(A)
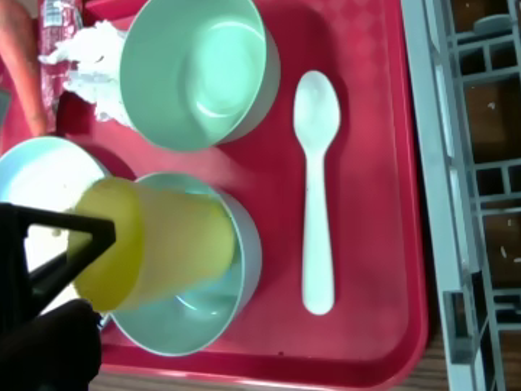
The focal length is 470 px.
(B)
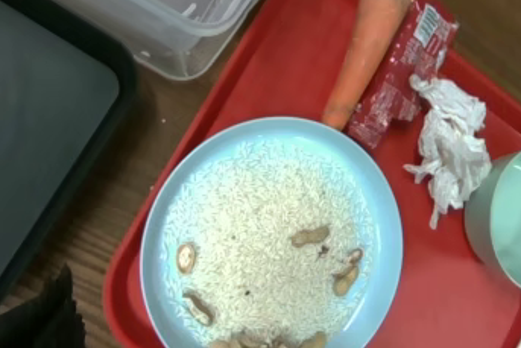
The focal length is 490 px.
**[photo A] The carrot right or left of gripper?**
Left.

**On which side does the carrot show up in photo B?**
Right.

